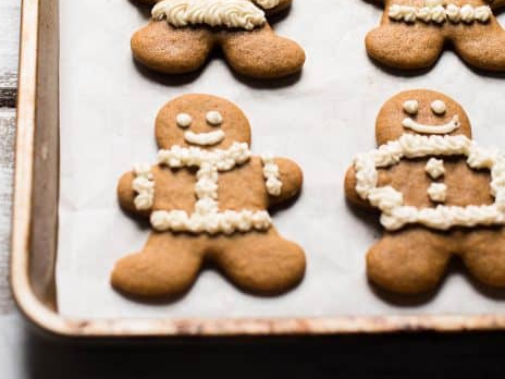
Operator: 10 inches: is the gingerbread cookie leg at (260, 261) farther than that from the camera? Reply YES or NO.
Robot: YES
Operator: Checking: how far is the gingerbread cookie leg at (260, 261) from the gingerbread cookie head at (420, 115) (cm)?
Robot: Approximately 10.4 centimetres
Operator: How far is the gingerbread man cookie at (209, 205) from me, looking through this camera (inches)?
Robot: Approximately 26.7 inches
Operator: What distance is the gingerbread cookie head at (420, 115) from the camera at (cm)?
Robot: Approximately 70.8 centimetres
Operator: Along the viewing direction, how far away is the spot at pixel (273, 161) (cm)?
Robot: Approximately 69.2 centimetres
